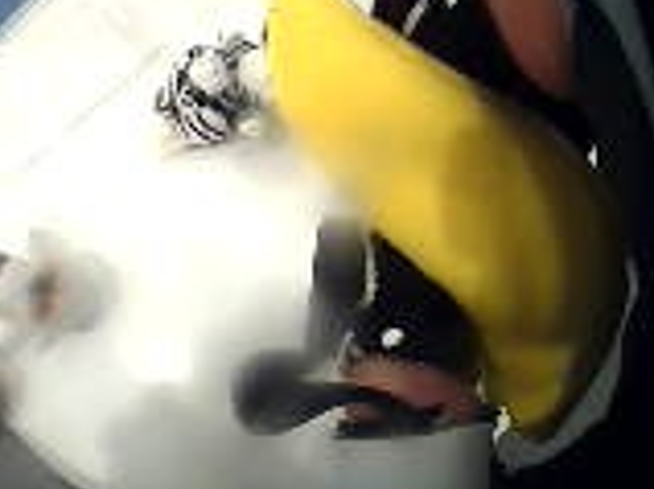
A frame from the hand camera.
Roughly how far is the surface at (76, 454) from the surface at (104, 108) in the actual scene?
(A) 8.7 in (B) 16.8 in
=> B
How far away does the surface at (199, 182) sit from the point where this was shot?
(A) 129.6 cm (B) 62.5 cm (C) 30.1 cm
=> C
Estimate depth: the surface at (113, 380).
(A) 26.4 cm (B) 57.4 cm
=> A
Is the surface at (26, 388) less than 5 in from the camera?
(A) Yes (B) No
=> B
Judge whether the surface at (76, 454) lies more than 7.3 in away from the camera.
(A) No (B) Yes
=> B
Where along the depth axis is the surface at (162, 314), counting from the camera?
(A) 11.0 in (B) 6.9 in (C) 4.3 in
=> A
